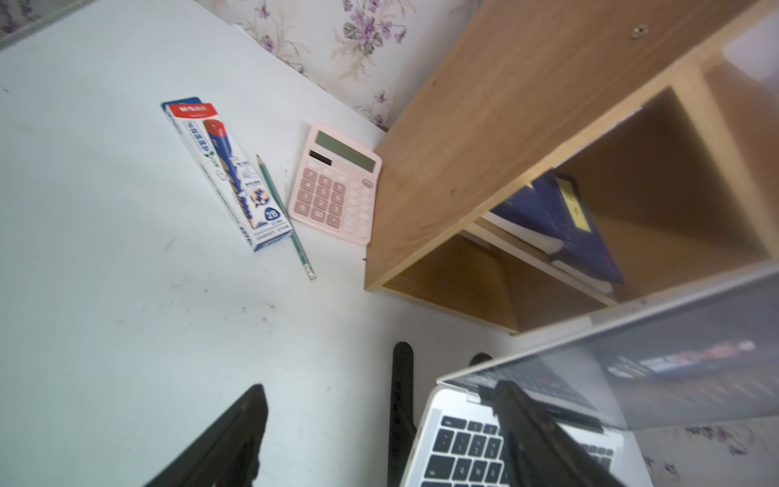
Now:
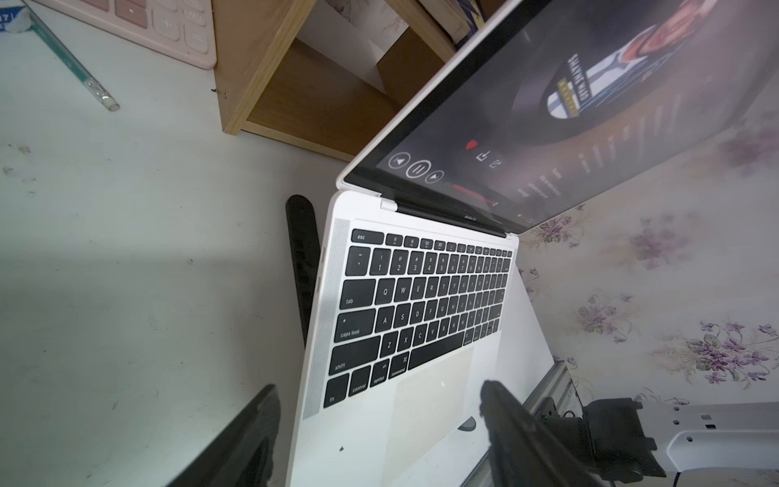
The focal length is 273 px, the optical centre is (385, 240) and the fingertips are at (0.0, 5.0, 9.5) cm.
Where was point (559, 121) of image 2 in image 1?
[627, 378]
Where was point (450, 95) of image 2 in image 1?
[520, 361]
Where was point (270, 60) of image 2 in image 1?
[406, 264]
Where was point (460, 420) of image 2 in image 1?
out of view
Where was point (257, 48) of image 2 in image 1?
[399, 253]
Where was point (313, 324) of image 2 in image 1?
[404, 483]
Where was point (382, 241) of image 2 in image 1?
[464, 427]
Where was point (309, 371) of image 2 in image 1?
out of view
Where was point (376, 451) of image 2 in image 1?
out of view
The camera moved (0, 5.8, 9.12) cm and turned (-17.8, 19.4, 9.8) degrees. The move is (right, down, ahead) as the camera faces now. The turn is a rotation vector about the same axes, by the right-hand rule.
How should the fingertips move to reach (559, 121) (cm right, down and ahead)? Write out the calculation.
Match in image 1: (627, 378)
Lens distortion: small, but non-square pixels can throw off triangulation
Depth: about 15.5 cm
Right of the camera: about 9.9 cm
Down from the camera: about -6.3 cm
From the fingertips = (right, down, depth) - fingertips = (9.9, -6.3, 15.5) - (0.0, 5.0, 9.5) = (9.9, -11.3, 6.0) cm
Would closing now pinch that exact spot? no
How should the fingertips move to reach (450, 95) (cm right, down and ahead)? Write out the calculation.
Match in image 1: (520, 361)
Lens distortion: small, but non-square pixels can throw off triangulation
Depth: about 11.6 cm
Right of the camera: about 2.7 cm
Down from the camera: about -5.7 cm
From the fingertips = (right, down, depth) - fingertips = (2.7, -5.7, 11.6) - (0.0, 5.0, 9.5) = (2.7, -10.7, 2.1) cm
Would closing now pinch that exact spot? no
